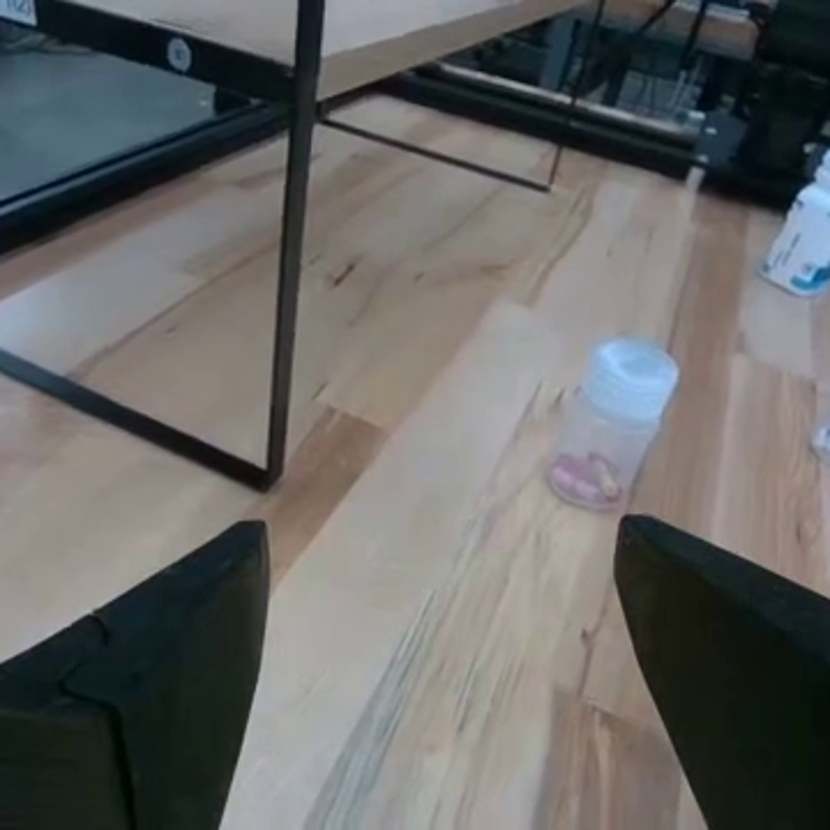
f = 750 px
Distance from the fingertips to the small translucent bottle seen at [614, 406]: eighteen centimetres.
